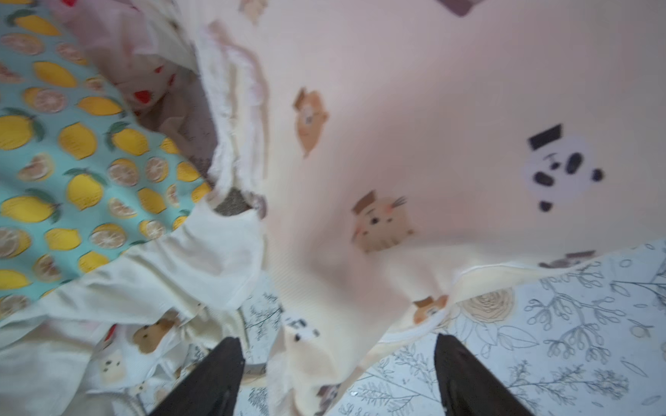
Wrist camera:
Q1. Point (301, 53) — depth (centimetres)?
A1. Somewhere near 12.9 centimetres.

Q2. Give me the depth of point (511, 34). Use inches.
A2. Roughly 3.8 inches.

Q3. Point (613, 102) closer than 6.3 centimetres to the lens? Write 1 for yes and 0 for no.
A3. 0

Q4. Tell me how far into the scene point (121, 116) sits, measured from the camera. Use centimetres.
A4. Its depth is about 21.3 centimetres.

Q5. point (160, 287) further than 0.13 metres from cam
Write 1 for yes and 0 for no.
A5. 1

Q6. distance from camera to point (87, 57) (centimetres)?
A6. I'd say 22.7 centimetres.

